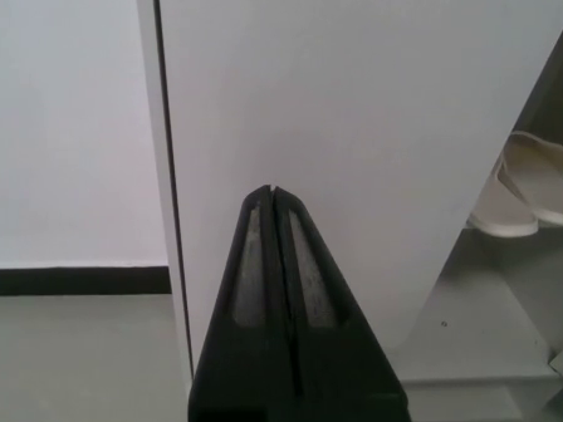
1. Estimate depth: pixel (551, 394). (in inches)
20.7 in
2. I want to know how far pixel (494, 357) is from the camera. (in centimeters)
51.8 cm
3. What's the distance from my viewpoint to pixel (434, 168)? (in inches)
11.0 in
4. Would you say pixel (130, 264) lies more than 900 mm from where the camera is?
no
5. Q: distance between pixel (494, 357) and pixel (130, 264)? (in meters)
0.510 m
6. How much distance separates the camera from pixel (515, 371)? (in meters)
0.508 m
